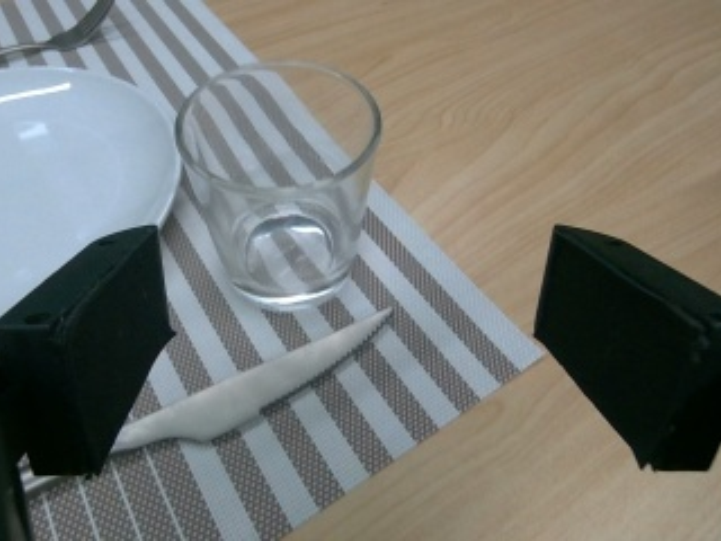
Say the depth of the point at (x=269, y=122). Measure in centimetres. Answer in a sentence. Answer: The point at (x=269, y=122) appears at a camera distance of 21.2 cm.
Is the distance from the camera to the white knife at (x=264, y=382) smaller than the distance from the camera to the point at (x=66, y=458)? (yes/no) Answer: No
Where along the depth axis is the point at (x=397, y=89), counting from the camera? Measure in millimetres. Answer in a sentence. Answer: The point at (x=397, y=89) is at a depth of 329 mm.
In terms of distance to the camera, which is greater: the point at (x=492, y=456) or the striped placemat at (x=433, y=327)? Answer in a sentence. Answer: In this photo, of the point at (x=492, y=456) and the striped placemat at (x=433, y=327), the more distant one is the striped placemat at (x=433, y=327).
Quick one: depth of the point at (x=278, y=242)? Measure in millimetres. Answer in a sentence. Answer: The point at (x=278, y=242) sits 182 mm from the camera.
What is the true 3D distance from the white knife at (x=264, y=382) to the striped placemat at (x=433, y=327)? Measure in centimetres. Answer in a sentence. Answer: The distance from the white knife at (x=264, y=382) to the striped placemat at (x=433, y=327) is 7.9 cm.
